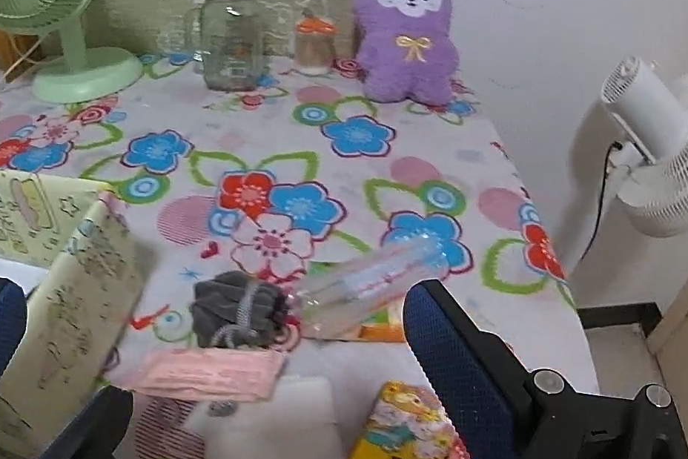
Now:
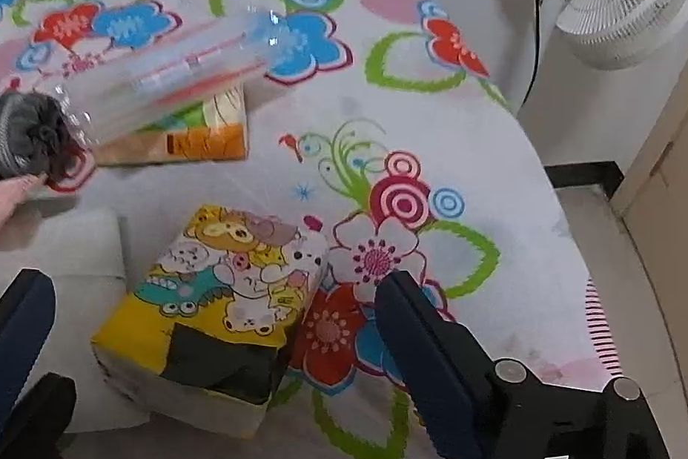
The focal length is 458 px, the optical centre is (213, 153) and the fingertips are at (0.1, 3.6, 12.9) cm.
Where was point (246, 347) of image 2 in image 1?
out of view
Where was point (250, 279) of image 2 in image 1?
[422, 429]
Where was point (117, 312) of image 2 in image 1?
[356, 449]
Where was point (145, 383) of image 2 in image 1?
out of view
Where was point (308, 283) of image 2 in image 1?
[453, 432]
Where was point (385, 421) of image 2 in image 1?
out of view
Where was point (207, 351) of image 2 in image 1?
out of view
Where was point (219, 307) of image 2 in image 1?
[410, 446]
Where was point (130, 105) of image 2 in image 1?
[352, 313]
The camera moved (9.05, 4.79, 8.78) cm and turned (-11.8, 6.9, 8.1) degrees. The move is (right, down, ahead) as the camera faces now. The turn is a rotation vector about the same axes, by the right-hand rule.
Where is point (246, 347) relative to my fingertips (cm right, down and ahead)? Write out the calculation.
In image 1: out of view, so can't triangulate
Estimated depth ≈ 11.5 cm
Right of the camera ≈ 0.9 cm
Down from the camera ≈ 5.2 cm
From the fingertips = (right, down, depth) - fingertips = (0.9, 5.2, 11.5) - (0.1, 3.6, 12.9) = (0.8, 1.6, -1.4) cm
Is that point where the fingertips would close? maybe
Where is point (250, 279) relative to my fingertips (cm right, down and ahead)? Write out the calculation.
In image 1: (422, 429)
Lens distortion: too large to triangulate
Estimated depth ≈ 13.7 cm
Right of the camera = (x - centre x) · depth / focal length = (250 - 213) · 13.7 / 458 = 1.1 cm
Down from the camera = (y - centre y) · depth / focal length = (279 - 153) · 13.7 / 458 = 3.8 cm
From the fingertips = (right, down, depth) - fingertips = (1.1, 3.8, 13.7) - (0.1, 3.6, 12.9) = (1.0, 0.2, 0.8) cm
Is that point where the fingertips would close? maybe
